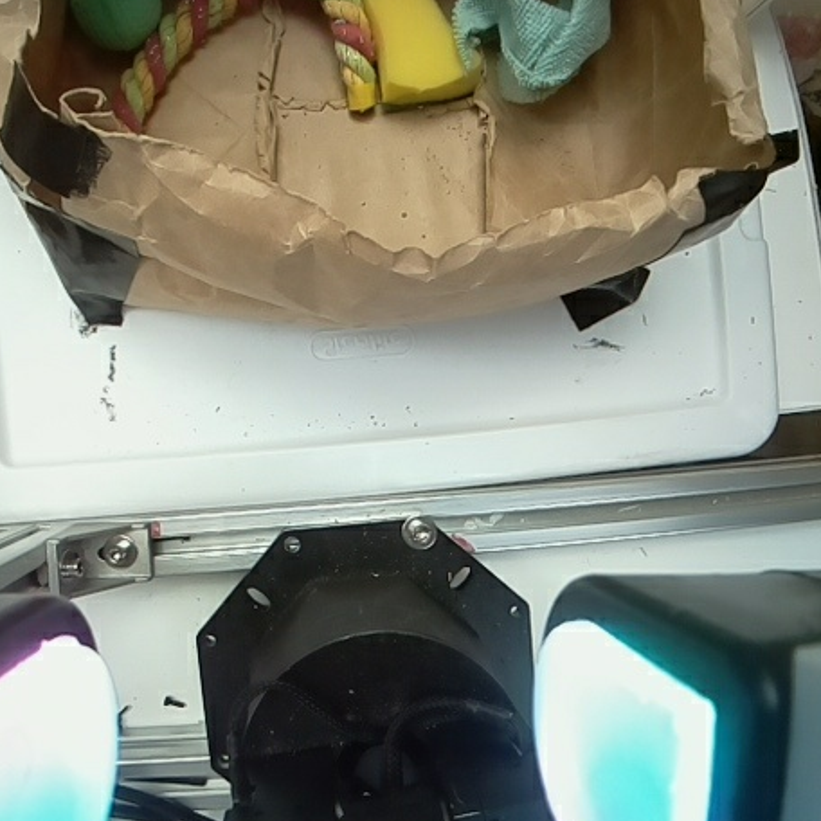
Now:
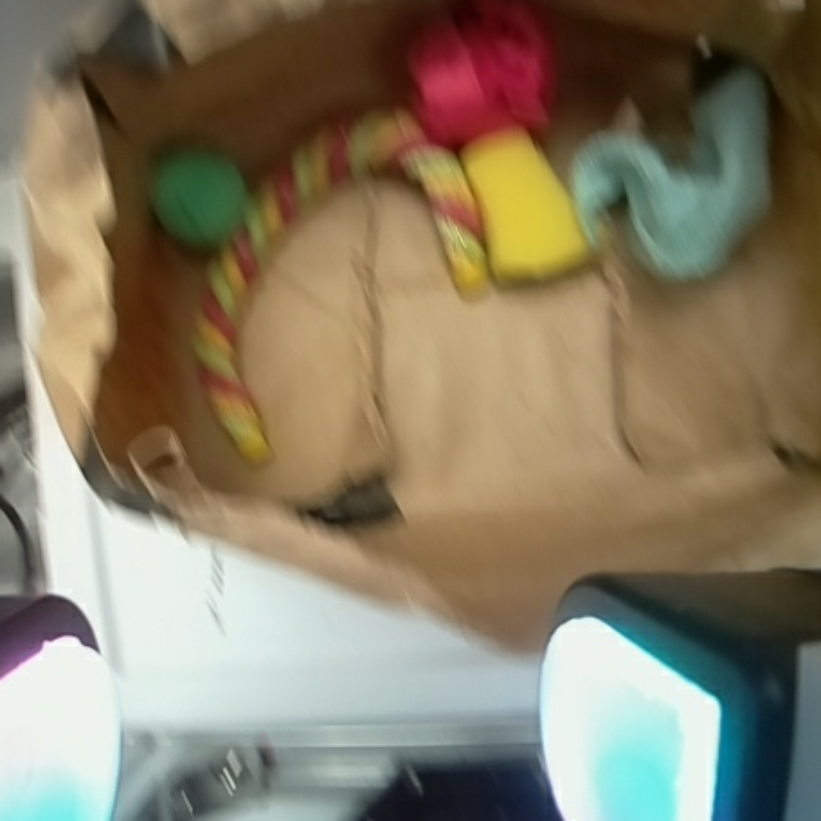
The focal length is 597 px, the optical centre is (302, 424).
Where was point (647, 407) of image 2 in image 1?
[503, 221]
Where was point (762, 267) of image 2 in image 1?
[604, 107]
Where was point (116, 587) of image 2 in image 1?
[7, 384]
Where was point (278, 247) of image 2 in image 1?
[185, 59]
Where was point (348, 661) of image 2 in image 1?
[232, 449]
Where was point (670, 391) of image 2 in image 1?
[523, 208]
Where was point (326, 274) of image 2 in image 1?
[233, 86]
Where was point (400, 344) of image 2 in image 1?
[296, 155]
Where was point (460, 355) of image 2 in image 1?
[349, 168]
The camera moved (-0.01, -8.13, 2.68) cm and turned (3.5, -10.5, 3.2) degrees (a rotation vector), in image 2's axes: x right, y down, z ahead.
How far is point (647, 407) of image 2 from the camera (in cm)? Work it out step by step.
Same point in image 1: (503, 221)
Lens distortion: too large to triangulate
Estimated depth ≈ 24.3 cm
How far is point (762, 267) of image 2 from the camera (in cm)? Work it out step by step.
Same point in image 1: (604, 107)
Lens distortion: too large to triangulate
Estimated depth ≈ 22.4 cm
